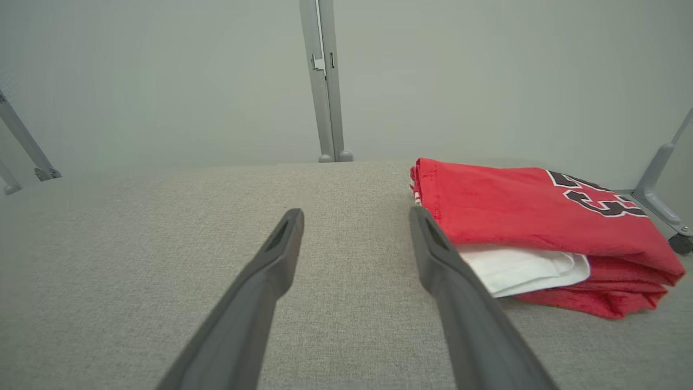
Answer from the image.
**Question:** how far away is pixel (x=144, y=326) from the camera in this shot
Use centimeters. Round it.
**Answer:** 22 centimeters.

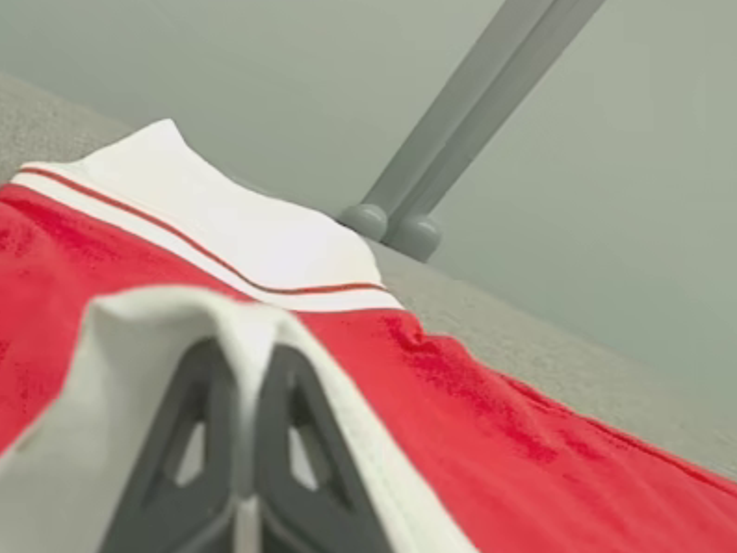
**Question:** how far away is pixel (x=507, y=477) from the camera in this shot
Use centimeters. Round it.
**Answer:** 32 centimeters.

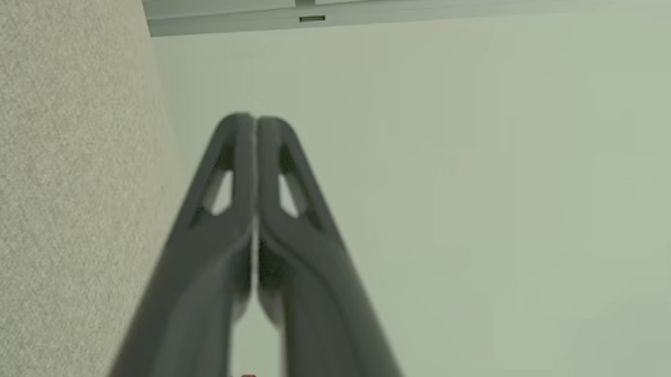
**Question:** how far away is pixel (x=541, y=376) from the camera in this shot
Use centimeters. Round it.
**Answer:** 141 centimeters.

